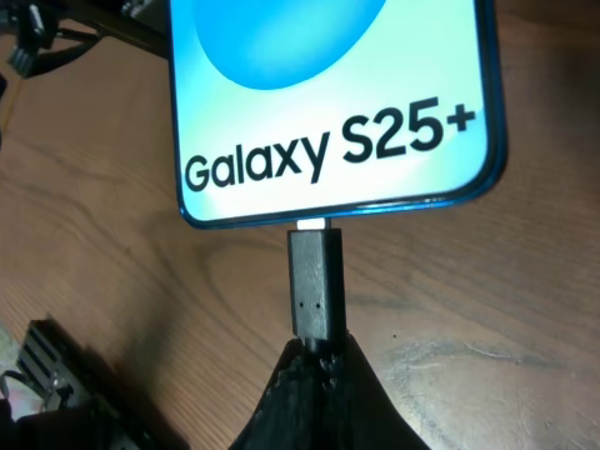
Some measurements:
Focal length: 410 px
camera depth of the spot at pixel (481, 123) (m): 0.063
depth to the spot at pixel (349, 349) (m): 0.078
the spot at pixel (515, 254) distance from lens (m): 0.232
